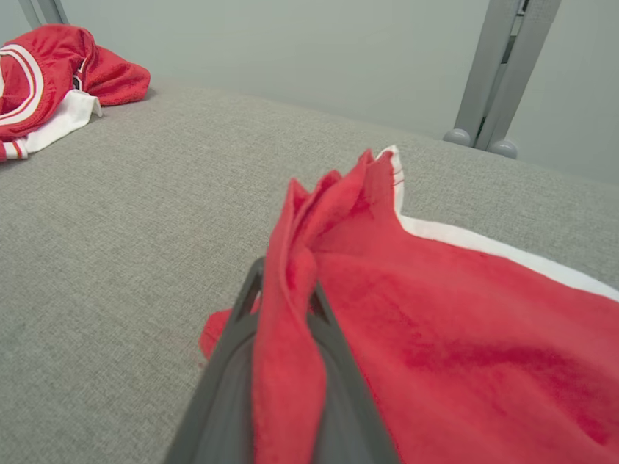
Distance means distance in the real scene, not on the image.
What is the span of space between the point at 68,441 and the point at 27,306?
0.088 meters

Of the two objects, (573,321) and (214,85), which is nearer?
(573,321)

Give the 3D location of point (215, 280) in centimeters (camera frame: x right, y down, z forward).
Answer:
(-5.3, 2.7, 20.1)

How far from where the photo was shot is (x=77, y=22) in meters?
0.850

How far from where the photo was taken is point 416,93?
1.953 ft

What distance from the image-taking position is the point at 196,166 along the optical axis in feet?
0.932

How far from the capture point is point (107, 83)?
373 mm

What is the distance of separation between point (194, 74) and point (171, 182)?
2.018 ft

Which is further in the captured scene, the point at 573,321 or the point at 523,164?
the point at 523,164

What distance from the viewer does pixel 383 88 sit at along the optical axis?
61.2cm

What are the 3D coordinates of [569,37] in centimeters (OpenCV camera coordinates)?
(31.6, -23.7, 47.0)

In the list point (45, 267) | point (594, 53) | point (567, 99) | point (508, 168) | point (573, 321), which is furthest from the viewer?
point (567, 99)

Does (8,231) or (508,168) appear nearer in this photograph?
(8,231)

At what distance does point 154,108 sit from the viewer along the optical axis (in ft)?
1.229

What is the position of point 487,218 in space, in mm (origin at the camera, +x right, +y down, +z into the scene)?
(113, -9, 245)

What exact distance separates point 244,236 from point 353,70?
19.20 inches

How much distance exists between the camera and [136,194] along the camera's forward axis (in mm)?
257

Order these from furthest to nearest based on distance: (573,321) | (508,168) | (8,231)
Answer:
(508,168)
(8,231)
(573,321)

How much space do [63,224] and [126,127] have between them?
0.460 feet

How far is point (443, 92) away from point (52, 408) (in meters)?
0.606

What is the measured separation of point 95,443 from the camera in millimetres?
143

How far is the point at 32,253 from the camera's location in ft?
0.712

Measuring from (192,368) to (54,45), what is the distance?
0.401m
